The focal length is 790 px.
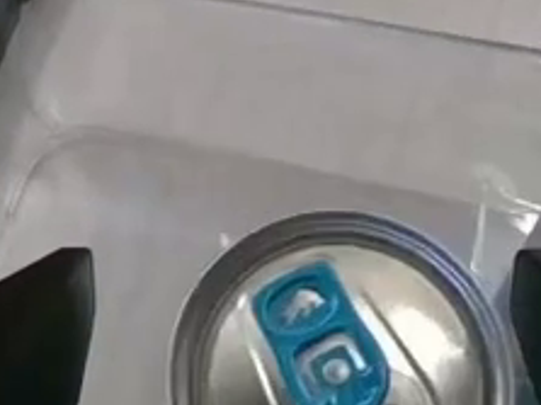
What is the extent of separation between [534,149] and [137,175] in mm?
143

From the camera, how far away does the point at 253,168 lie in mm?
287

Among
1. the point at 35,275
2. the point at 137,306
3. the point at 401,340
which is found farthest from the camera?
the point at 137,306

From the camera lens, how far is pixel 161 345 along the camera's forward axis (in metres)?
0.27

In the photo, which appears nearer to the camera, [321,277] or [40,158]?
[321,277]

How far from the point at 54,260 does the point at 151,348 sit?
0.17 m

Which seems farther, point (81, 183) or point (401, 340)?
point (81, 183)

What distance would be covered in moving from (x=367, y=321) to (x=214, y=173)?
6.88 inches

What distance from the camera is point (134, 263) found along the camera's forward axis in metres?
0.28

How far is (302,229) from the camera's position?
12.6 centimetres

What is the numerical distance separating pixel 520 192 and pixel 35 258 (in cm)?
17.3

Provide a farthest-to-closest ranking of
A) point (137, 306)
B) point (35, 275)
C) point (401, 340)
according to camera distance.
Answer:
point (137, 306), point (401, 340), point (35, 275)

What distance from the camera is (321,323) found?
0.391 feet

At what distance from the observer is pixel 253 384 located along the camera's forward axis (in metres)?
0.12

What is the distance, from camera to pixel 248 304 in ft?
0.40

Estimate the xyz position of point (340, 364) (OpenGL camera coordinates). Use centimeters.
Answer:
(1.0, -2.4, -11.7)

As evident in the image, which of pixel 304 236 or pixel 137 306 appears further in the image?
pixel 137 306

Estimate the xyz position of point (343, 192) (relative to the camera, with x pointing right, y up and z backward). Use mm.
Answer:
(25, 4, -279)

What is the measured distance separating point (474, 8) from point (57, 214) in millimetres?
177

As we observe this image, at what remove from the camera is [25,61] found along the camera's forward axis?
1.023 ft

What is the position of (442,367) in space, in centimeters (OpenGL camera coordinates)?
(2.5, -2.4, -11.6)

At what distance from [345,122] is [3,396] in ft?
0.74

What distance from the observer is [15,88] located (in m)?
0.31
